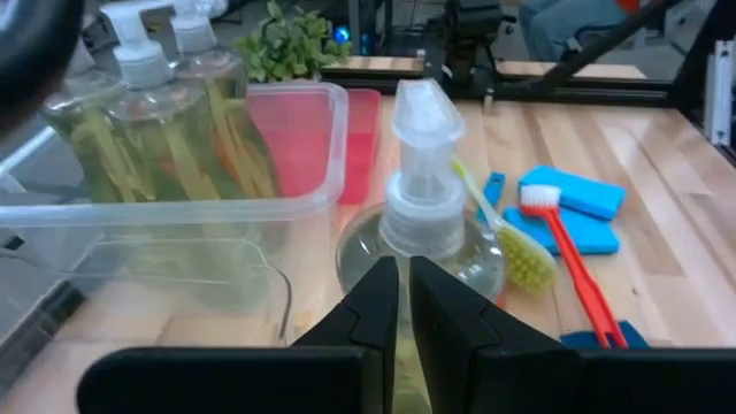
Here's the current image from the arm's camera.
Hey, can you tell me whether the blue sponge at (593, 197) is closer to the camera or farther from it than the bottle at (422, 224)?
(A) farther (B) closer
A
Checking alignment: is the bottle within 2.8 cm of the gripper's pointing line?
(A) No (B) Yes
B
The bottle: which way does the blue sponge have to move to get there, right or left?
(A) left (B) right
A
